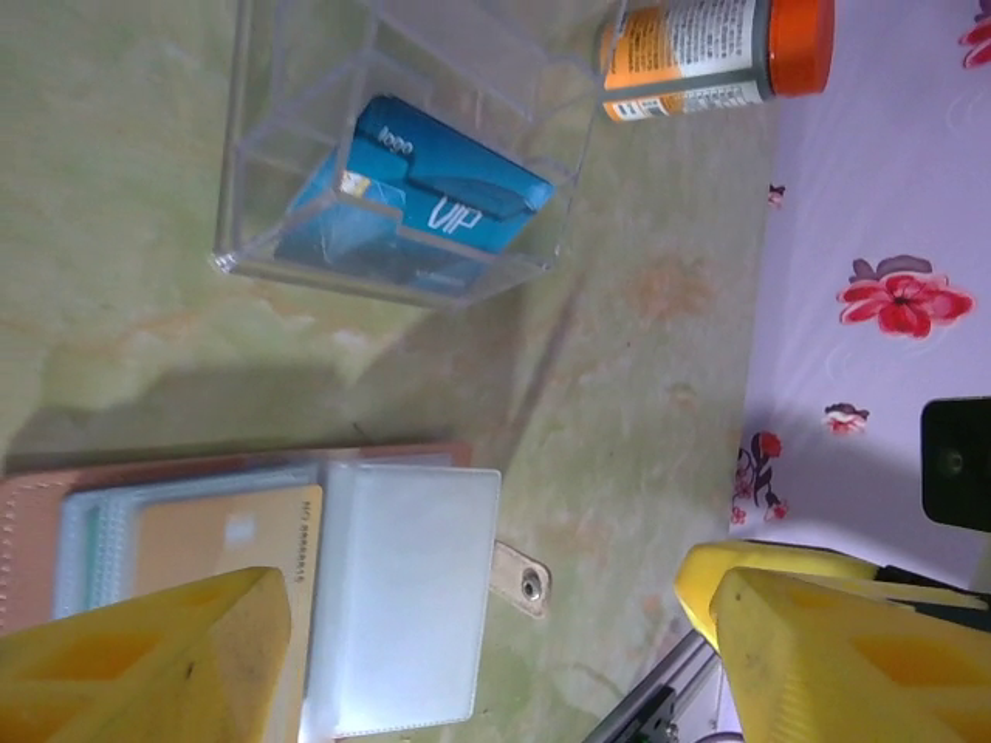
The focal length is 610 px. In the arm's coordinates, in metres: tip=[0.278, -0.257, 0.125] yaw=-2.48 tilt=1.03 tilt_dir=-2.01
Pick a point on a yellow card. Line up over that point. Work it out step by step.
Yellow card: at (216, 536)
Where the gripper would land: (159, 458)
Gap right in the image ≈ 0.008 m
Gap up in the image ≈ -0.022 m
Image right, in the arm's axes = (cos(yaw), sin(yaw)) = (cos(-2.48), sin(-2.48)) = (-0.789, -0.614)
Image up, in the arm's axes = (-sin(yaw), cos(yaw)) = (0.614, -0.789)
Move = gap right · image right + gap up · image up = 0.008 · (-0.789, -0.614) + (-0.022) · (0.614, -0.789) = (-0.020, 0.012) m
Goal = tip + move = (0.278, -0.257) + (-0.020, 0.012) = (0.258, -0.245) m
Distance to move = √((-0.020)² + 0.012²) = 0.023 m
Lined up before the move (within 0.02 m)? 0.023 ≥ 0.02, so no
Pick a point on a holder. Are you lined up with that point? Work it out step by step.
Holder: at (28, 542)
Where the gripper would land: (159, 458)
Gap right in the image ≈ -0.030 m
Gap up in the image ≈ -0.014 m
Image right, in the arm's axes = (cos(yaw), sin(yaw)) = (cos(-2.48), sin(-2.48)) = (-0.789, -0.614)
Image up, in the arm's axes = (-sin(yaw), cos(yaw)) = (0.614, -0.789)
Move = gap right · image right + gap up · image up = -0.030 · (-0.789, -0.614) + (-0.014) · (0.614, -0.789) = (0.015, 0.029) m
Goal = tip + move = (0.278, -0.257) + (0.015, 0.029) = (0.293, -0.228) m
Distance to move = √(0.015² + 0.029²) = 0.033 m
Lined up (within 0.02 m)? 0.033 ≥ 0.02, so no
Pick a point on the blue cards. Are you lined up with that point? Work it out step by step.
Blue cards: at (418, 192)
Where the gripper would land: (159, 458)
Gap right in the image ≈ 0.064 m
Gap up in the image ≈ 0.073 m
Image right, in the arm's axes = (cos(yaw), sin(yaw)) = (cos(-2.48), sin(-2.48)) = (-0.789, -0.614)
Image up, in the arm's axes = (-sin(yaw), cos(yaw)) = (0.614, -0.789)
Move = gap right · image right + gap up · image up = 0.064 · (-0.789, -0.614) + 0.073 · (0.614, -0.789) = (-0.006, -0.097) m
Goal = tip + move = (0.278, -0.257) + (-0.006, -0.097) = (0.272, -0.354) m
Distance to move = √((-0.006)² + (-0.097)²) = 0.097 m
Lined up (within 0.02 m)? 0.097 ≥ 0.02, so no
